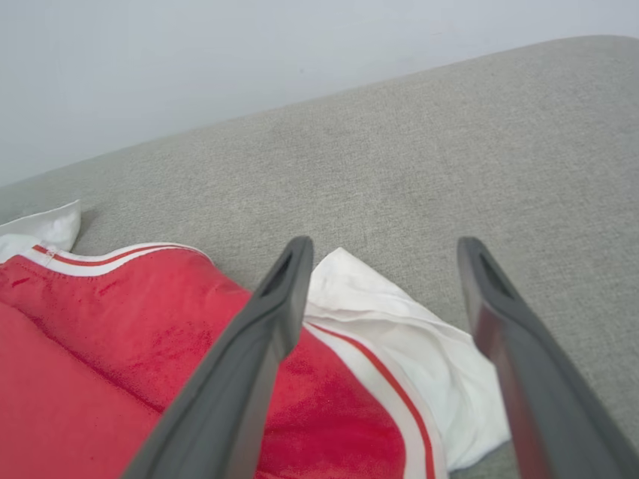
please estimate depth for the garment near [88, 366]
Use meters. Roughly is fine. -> The depth is 0.22 m.
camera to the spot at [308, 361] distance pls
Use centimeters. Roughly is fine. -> 16 cm or so.
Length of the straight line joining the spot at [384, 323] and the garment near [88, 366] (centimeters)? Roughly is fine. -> Around 16 cm.
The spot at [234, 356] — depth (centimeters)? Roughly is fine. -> The camera is 8 cm from the spot at [234, 356].
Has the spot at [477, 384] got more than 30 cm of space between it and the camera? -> No.
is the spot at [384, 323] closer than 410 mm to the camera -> Yes.
